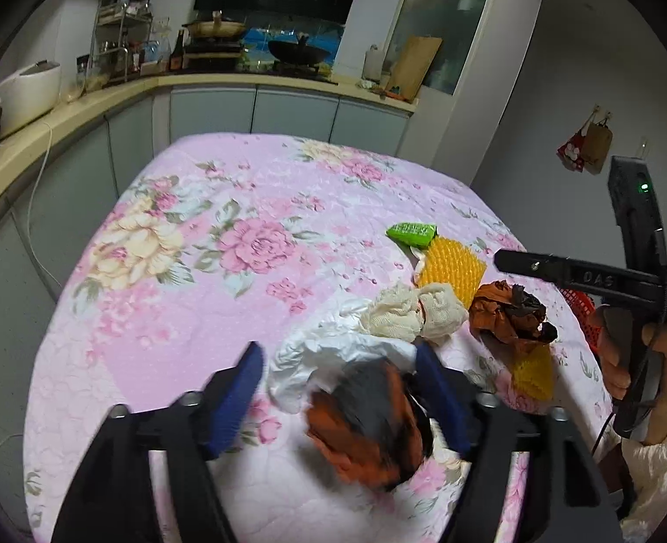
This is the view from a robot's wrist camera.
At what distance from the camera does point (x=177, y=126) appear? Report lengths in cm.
Roughly 87.5 centimeters.
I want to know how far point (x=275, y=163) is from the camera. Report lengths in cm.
Roughly 38.3 centimeters.
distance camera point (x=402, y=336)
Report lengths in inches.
Roughly 7.3 inches.
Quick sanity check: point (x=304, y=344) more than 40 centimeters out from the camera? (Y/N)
N.
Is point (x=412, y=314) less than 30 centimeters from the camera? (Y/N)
Y.
